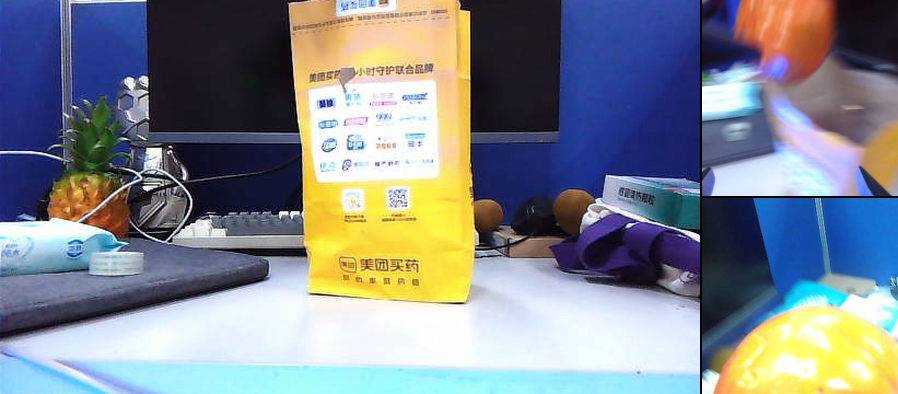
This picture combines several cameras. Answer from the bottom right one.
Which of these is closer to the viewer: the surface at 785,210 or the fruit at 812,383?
the fruit at 812,383
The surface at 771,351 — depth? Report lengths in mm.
79 mm
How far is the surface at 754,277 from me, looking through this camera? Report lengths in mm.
487 mm
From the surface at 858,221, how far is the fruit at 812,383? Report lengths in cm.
69.6 cm
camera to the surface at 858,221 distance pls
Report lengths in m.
0.717 m
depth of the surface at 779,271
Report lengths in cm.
70.4 cm
